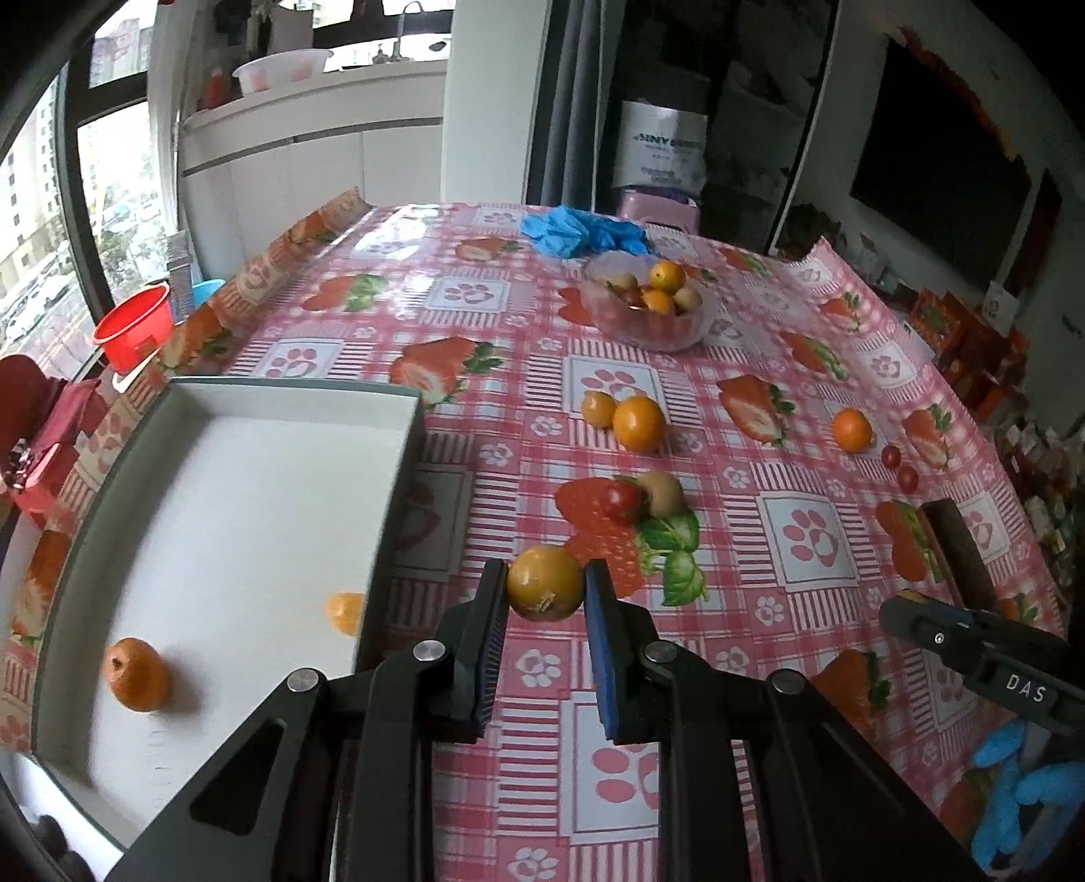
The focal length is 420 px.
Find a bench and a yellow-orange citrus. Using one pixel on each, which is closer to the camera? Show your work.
Bench: at (801, 537), depth ≈ 22.9 cm
Yellow-orange citrus: at (544, 582), depth ≈ 10.7 cm
Compare the depths: 10.7 < 22.9
Closer to the camera: yellow-orange citrus
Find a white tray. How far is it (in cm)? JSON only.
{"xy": [258, 516], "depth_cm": 19.3}
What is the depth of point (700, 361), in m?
0.339
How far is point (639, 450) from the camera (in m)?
0.249
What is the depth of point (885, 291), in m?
1.694
